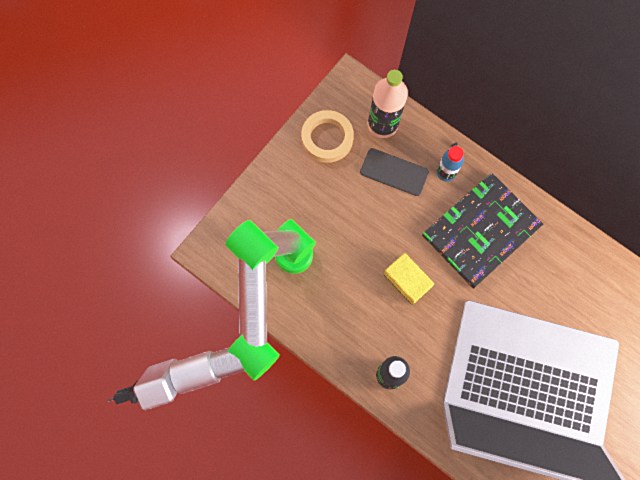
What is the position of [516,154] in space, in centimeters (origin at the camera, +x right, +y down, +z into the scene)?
(60.8, -26.5, 228.2)

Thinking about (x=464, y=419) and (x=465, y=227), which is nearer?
(x=464, y=419)

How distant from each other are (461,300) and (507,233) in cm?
17.5

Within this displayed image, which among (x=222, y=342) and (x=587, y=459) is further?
(x=222, y=342)

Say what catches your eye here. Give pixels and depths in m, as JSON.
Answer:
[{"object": "bottle", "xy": [450, 164], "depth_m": 1.539}, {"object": "laptop", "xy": [531, 394], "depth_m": 1.484}]

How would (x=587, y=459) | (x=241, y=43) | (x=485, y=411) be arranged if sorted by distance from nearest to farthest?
(x=587, y=459) → (x=485, y=411) → (x=241, y=43)

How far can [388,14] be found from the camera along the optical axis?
9.236 feet

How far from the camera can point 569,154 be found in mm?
2093

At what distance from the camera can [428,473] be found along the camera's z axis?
7.724 ft

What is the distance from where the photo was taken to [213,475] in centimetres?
233.5

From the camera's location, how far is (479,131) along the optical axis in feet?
7.598

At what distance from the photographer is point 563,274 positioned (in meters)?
1.568

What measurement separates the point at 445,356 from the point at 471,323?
87 millimetres

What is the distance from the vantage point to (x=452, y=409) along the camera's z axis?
4.734ft

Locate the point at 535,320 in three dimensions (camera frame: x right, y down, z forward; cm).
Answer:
(44.6, 16.7, 152.7)

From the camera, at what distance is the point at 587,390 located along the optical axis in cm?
149.0

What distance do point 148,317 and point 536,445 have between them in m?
1.474

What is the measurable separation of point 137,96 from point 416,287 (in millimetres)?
1589
